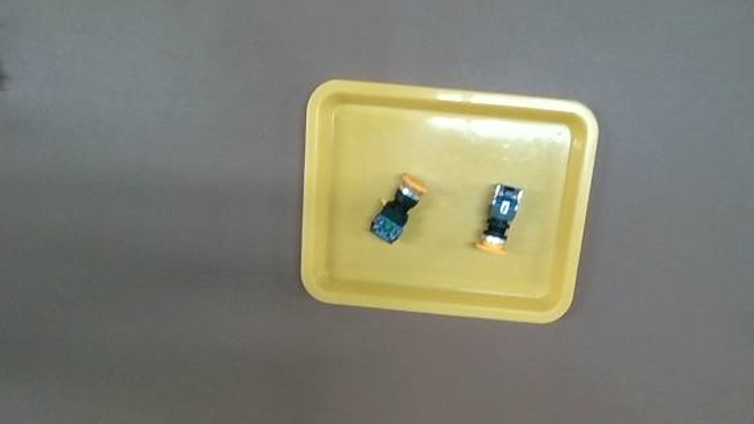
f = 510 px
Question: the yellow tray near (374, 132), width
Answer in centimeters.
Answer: The yellow tray near (374, 132) is approximately 33.1cm in width.

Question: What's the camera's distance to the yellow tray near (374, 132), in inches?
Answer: The yellow tray near (374, 132) sits 24.1in from the camera.

